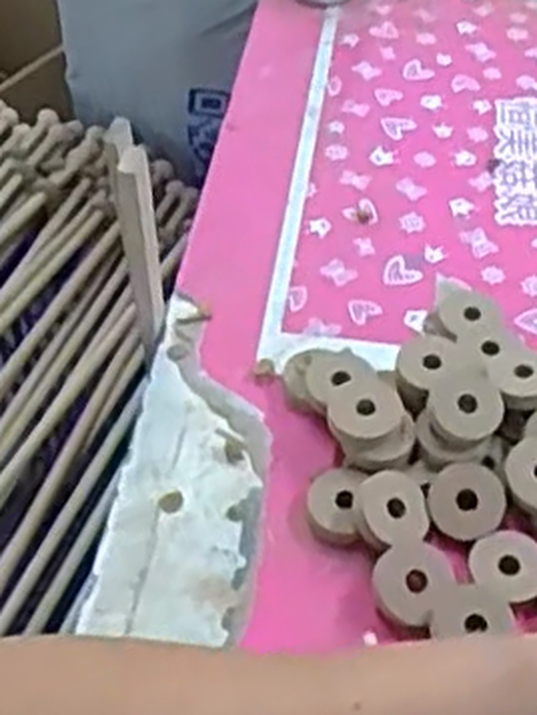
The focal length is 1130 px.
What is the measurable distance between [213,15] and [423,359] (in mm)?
464

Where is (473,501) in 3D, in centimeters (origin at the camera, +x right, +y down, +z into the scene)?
(9.4, 6.5, 51.4)

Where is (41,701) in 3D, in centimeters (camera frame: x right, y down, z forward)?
(-6.5, 9.8, 34.3)

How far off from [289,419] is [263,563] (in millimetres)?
78

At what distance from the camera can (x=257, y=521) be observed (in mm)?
525

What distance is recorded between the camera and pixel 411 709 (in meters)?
0.367

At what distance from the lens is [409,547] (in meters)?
0.500

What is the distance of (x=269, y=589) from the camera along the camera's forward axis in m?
0.502

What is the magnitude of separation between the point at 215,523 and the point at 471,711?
0.185 m

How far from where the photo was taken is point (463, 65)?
0.751 metres

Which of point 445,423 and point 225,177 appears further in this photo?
point 225,177

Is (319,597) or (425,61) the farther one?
(425,61)

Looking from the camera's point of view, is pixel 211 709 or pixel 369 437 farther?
pixel 369 437

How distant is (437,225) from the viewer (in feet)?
2.141

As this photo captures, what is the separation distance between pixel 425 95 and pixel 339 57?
0.067 m

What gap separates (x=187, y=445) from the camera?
551 mm

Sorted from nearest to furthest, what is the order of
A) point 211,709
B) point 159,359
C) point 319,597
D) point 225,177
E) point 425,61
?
point 211,709 < point 319,597 < point 159,359 < point 225,177 < point 425,61

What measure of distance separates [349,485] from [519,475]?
0.078 meters

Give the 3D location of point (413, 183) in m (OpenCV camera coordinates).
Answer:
(0.088, -0.106, 0.674)

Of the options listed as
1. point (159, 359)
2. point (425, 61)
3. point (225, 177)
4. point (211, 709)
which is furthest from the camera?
point (425, 61)

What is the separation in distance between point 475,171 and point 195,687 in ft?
1.368

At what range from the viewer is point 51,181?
1.016 m

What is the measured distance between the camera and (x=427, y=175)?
0.680m
